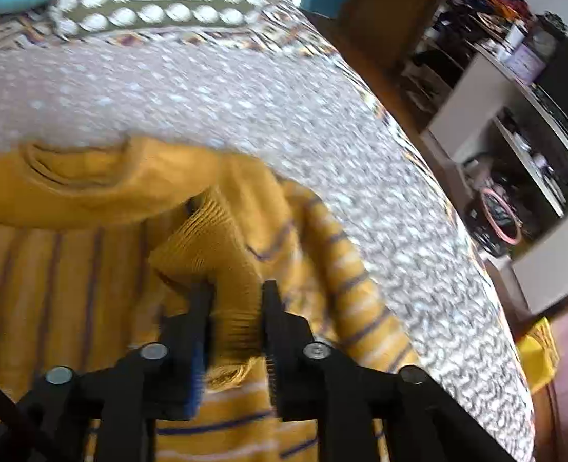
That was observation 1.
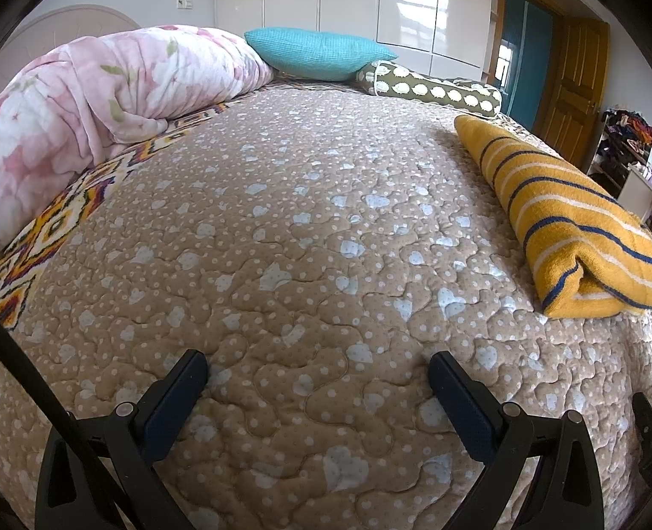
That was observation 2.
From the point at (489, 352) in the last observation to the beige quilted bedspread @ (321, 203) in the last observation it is 0.144 m.
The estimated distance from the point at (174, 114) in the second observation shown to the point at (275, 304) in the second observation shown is 0.530 m.
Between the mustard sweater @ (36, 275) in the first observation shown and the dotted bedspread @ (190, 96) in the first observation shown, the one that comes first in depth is the mustard sweater.
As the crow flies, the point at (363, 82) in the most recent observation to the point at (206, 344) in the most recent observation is 0.740 m.
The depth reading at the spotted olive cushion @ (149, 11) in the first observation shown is 0.421 m.
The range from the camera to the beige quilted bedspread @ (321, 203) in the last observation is 0.186 m.
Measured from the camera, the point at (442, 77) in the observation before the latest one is 1.743 m away.
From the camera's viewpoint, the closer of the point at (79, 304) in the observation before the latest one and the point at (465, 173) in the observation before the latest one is the point at (79, 304) in the observation before the latest one.
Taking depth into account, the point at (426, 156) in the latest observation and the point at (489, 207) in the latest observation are 0.106 m apart.
